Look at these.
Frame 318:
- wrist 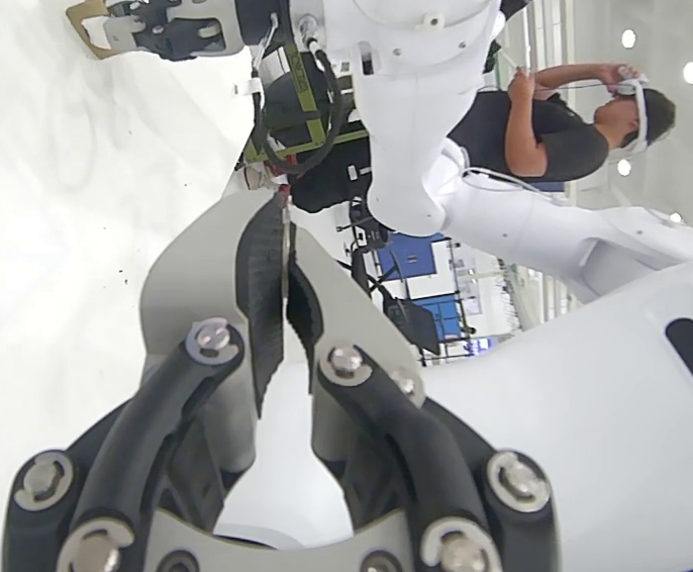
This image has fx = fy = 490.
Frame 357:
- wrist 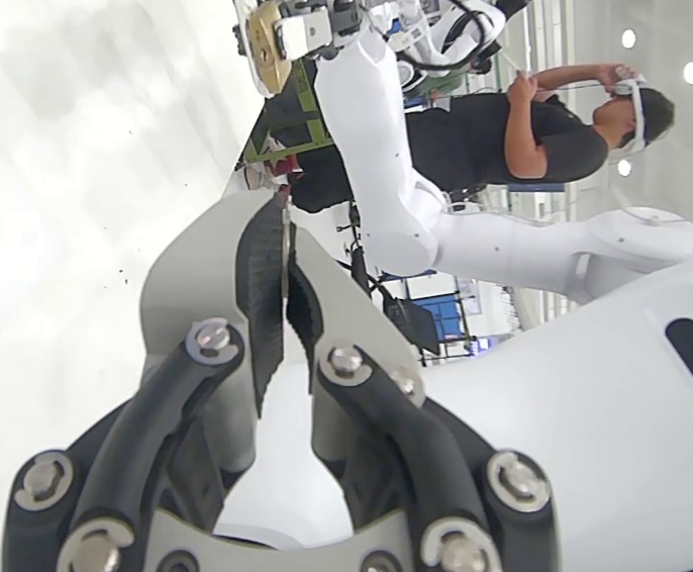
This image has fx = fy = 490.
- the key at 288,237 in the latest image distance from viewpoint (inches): 4.9
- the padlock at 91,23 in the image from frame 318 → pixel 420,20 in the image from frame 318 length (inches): 9.5
